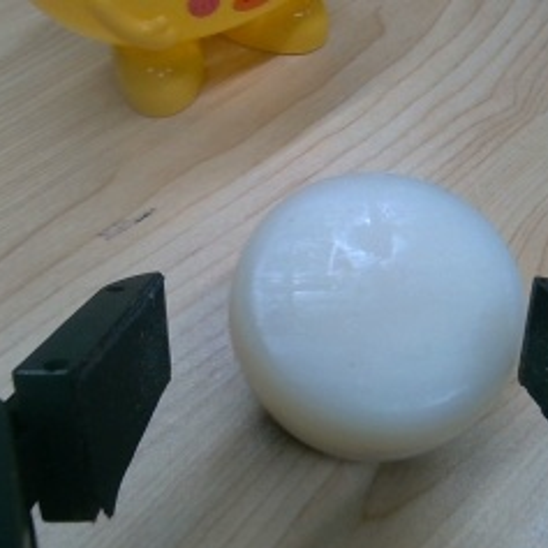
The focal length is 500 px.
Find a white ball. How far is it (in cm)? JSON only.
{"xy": [375, 308], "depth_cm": 10.1}
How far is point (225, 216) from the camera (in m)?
0.160
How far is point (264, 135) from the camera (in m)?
0.178
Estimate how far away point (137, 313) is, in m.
0.081
